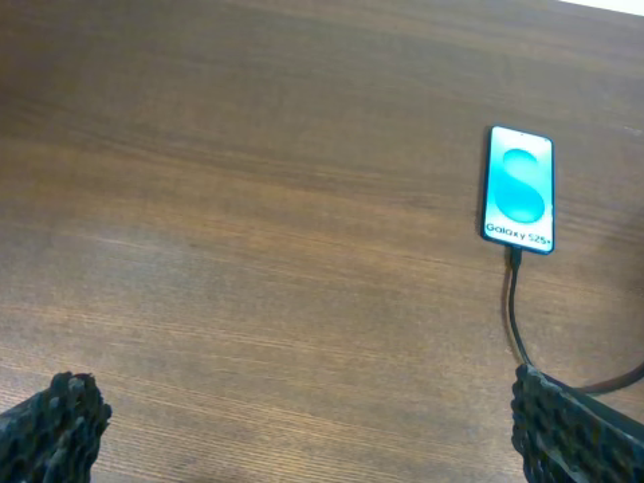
Q1. I'm aiming for the phone at pixel (518, 226): left or right from here?
A1. right

Q2. How far forward is the phone at pixel (518, 226), measured from the fingertips along where the gripper points? No need to be exact. Don't use digits.
A2. thirty-five centimetres

